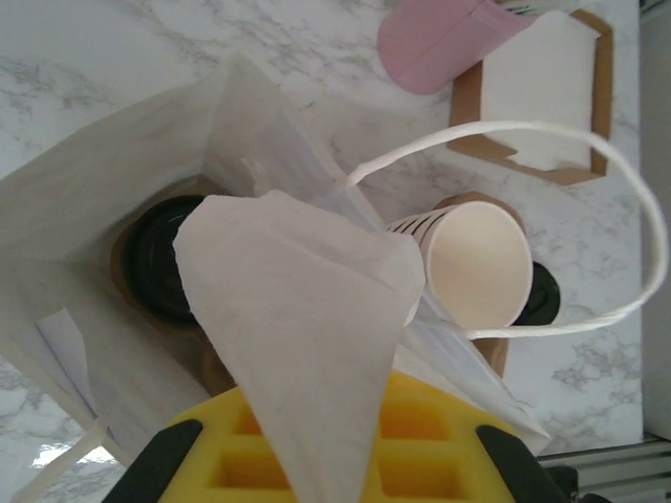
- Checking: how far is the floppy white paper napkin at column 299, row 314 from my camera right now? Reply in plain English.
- Roughly 7.2 centimeters from the viewpoint.
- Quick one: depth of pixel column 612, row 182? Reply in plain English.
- It's about 60.5 centimeters away.
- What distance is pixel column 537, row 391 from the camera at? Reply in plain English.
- 52.7 centimeters, roughly.
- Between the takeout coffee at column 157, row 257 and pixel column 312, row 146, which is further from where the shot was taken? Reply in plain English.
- the takeout coffee at column 157, row 257
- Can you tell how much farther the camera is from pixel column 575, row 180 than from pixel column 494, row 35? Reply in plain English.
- About 17.4 centimeters further away.
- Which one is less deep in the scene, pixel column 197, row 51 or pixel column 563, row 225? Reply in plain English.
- Pixel column 197, row 51 sits closer.
